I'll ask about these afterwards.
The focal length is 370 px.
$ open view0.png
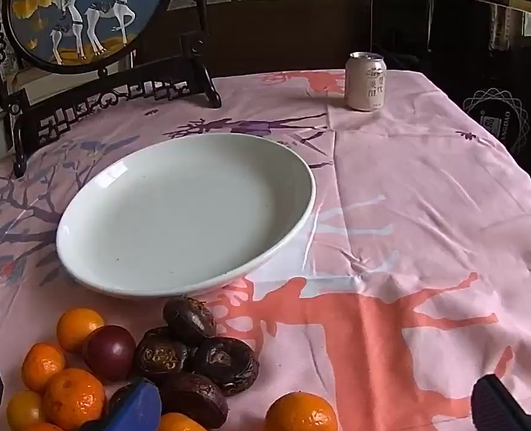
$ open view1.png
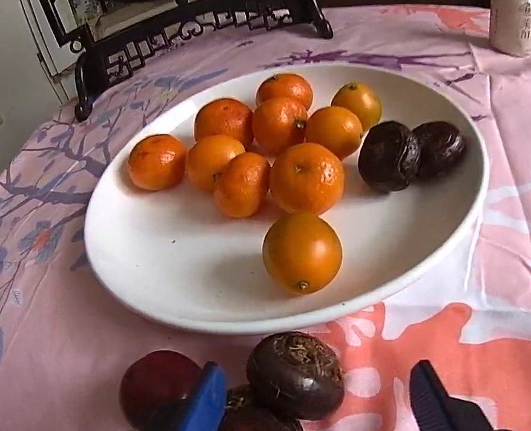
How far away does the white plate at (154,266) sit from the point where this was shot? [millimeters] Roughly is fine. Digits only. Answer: 216
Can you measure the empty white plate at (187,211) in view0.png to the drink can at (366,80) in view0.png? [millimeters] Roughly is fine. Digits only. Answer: 353
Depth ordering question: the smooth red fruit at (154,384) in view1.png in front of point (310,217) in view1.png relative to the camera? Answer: yes
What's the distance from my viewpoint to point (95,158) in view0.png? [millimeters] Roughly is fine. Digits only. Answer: 523
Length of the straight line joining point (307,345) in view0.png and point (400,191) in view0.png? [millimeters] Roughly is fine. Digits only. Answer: 209
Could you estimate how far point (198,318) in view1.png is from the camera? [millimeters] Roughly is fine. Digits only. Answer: 159
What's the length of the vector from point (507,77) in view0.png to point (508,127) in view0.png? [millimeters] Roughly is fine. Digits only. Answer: 193
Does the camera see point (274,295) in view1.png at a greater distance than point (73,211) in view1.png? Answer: no
